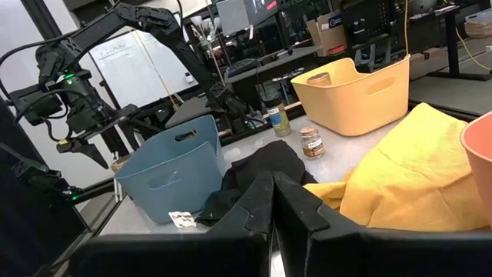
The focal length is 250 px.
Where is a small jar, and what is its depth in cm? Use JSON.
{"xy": [311, 142], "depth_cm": 49.2}
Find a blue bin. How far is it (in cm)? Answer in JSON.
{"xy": [170, 176], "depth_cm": 47.0}
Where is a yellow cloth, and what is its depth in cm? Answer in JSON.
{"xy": [407, 191], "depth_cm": 26.4}
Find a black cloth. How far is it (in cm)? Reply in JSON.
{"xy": [274, 158], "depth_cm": 45.3}
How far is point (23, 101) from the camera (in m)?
0.486
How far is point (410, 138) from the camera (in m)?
0.361
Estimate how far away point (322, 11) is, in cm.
251.3
